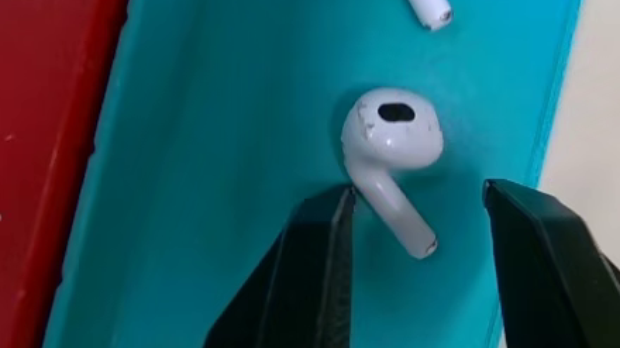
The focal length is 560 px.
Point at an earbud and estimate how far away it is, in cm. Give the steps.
Pixel: (392, 131)
Edge pixels: (387, 224), (395, 89)
Size in pixels = sqrt((395 - 387)**2 + (224 - 89)**2) = 135 px
True size ~ 2.6 cm
Distance = focal length * true size / size in pixels = 560 * 2.6 / 135 = 10.8 cm
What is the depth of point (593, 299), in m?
0.064
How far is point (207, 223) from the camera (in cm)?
10.0
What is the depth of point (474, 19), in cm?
11.7
